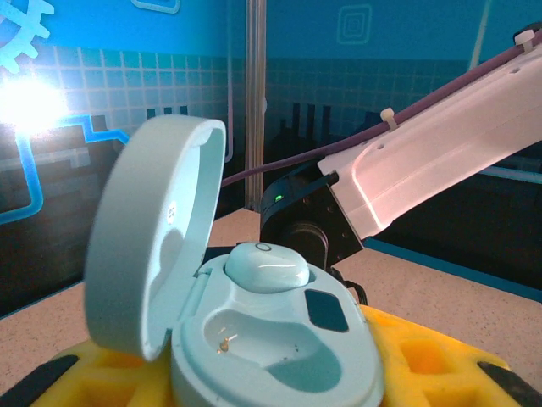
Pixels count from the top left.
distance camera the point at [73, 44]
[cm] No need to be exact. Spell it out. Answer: fifty-three centimetres
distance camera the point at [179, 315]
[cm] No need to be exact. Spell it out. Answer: six centimetres
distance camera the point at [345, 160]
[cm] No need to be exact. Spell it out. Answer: twenty-three centimetres
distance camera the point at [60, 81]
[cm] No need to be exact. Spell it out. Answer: fifty-three centimetres
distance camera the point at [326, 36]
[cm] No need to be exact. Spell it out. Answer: seventy-four centimetres
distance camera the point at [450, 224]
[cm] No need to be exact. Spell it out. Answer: seventy centimetres
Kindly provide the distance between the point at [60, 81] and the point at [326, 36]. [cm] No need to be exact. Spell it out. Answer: fifty-five centimetres
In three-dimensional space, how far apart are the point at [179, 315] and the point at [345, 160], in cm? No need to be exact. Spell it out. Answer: eighteen centimetres
